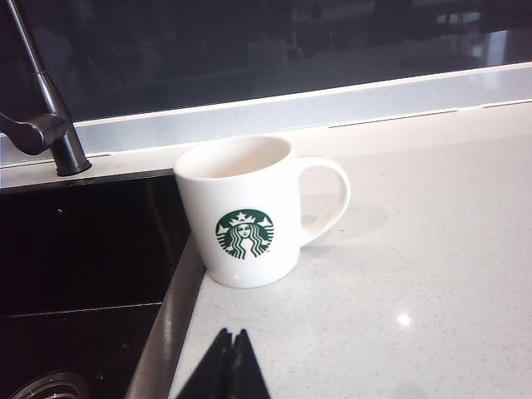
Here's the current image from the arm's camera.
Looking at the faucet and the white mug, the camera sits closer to the white mug.
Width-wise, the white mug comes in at 11.9 centimetres.
